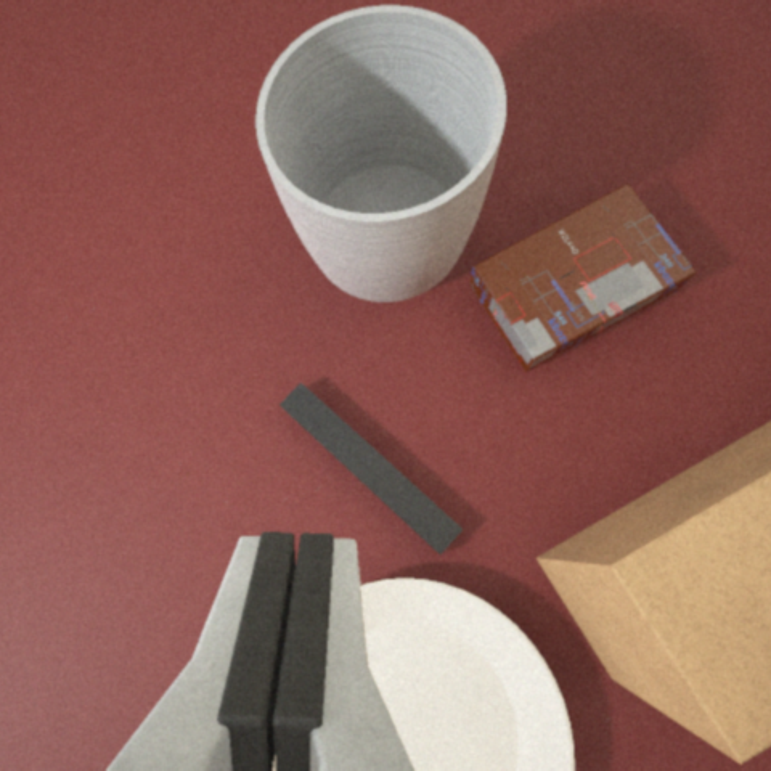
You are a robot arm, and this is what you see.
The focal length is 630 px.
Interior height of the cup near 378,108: 0.097 metres
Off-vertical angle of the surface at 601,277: 90°
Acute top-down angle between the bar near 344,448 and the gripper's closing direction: 42°
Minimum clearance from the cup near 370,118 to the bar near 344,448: 0.054 metres
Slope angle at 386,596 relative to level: 36°
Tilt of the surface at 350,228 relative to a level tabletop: 90°
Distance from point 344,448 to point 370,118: 0.167 metres
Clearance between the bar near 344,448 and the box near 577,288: 0.080 metres
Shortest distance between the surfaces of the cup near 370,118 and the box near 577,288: 0.009 metres
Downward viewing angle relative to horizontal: 76°
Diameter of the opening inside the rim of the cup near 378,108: 0.092 metres
